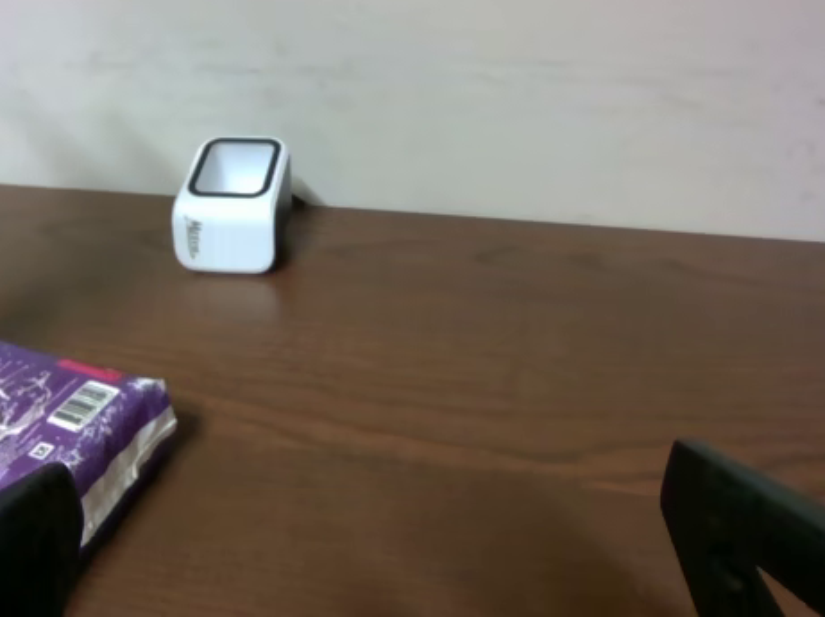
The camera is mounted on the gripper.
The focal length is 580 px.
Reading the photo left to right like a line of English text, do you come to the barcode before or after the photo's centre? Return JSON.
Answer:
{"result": "before"}
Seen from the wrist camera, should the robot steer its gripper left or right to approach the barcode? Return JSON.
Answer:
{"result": "left"}
